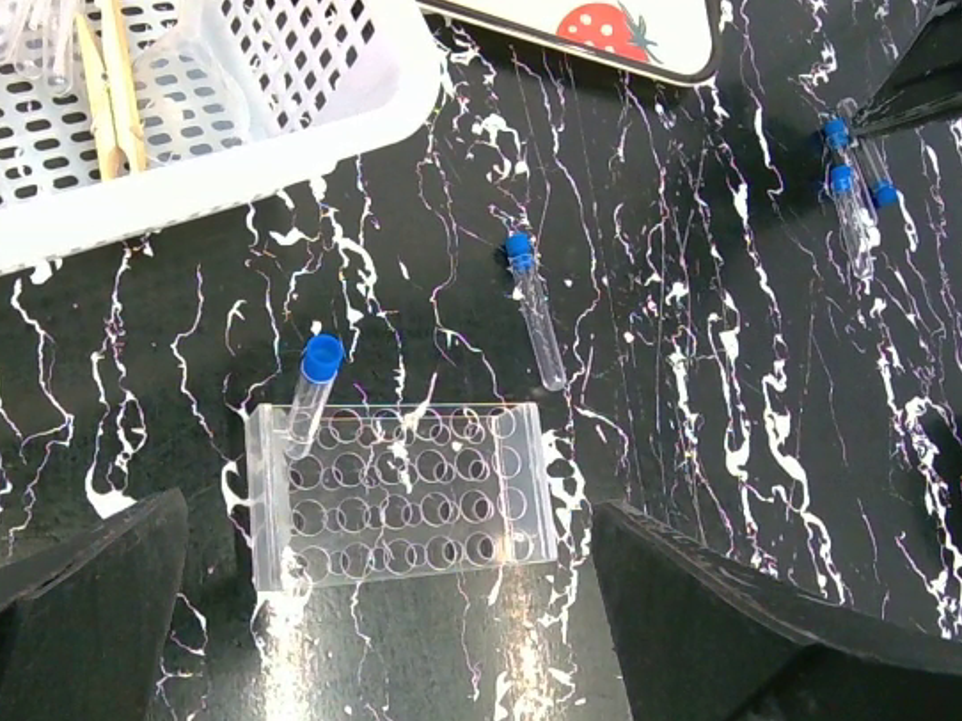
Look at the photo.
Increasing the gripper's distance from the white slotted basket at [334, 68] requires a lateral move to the right.
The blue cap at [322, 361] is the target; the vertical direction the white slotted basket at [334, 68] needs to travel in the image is down.
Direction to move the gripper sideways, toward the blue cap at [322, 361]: left.
